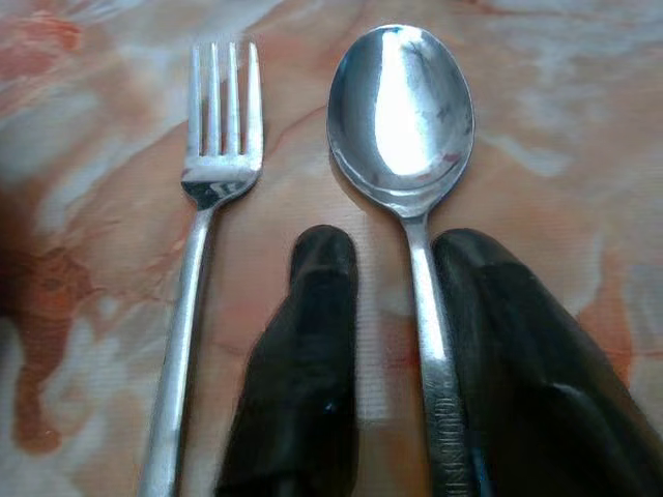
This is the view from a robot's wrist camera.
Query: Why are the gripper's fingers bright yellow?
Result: They aren't yellow; they're black.
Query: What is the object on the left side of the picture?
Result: A fork
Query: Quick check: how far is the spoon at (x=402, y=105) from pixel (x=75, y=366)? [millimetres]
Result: 112 mm
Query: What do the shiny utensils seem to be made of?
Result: Metal, probably stainless steel
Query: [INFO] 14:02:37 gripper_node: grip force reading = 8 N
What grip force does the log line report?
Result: The log line reports a grip force of 8 N.
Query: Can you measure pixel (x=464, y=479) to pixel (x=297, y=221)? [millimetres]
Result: 74 mm
